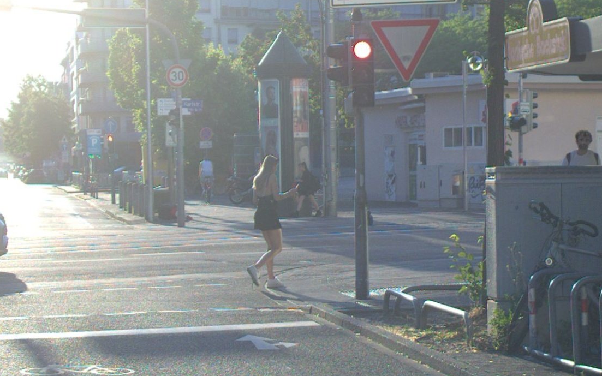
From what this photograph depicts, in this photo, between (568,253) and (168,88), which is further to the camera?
(168,88)

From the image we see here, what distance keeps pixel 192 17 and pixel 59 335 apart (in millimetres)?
40773

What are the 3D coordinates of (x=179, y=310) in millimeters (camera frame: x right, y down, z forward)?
(-1355, 1356, 20824)

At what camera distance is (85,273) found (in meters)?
28.0

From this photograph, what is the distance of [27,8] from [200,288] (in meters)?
24.6

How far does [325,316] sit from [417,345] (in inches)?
158

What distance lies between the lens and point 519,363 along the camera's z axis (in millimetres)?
14426

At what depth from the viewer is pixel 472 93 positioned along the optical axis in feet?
189

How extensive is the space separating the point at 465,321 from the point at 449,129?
40.3 meters

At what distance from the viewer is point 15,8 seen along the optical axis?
157 ft

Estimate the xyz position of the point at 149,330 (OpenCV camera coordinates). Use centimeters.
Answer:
(-149, 139, 1832)

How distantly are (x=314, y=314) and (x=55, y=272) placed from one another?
843 centimetres

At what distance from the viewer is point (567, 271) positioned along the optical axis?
14947mm

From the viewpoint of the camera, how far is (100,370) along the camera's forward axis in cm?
1455

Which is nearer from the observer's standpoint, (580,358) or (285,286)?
(580,358)

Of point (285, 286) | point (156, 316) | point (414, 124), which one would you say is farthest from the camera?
point (414, 124)

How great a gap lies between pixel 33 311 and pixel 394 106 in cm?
4916

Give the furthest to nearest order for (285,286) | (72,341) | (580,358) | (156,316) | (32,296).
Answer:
(285,286) > (32,296) > (156,316) > (72,341) > (580,358)

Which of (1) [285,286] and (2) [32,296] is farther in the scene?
(1) [285,286]

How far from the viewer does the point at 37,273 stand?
28.1 m

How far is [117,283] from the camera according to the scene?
25.6 m

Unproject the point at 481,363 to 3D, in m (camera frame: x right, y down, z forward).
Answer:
(1.40, 1.35, 14.56)

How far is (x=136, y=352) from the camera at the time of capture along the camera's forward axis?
16086 millimetres
